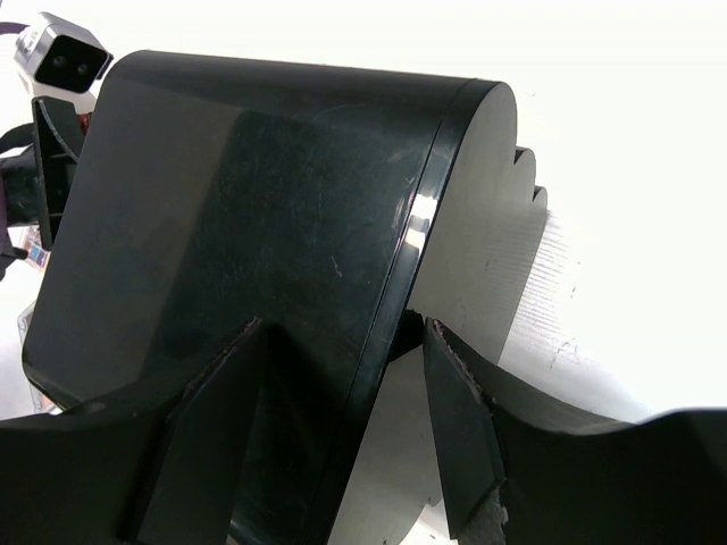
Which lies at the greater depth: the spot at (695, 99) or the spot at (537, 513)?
the spot at (695, 99)
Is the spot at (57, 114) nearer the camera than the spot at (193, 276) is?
no
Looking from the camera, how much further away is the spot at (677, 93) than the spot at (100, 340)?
about 0.074 m
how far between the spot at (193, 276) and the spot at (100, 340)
about 0.060 m
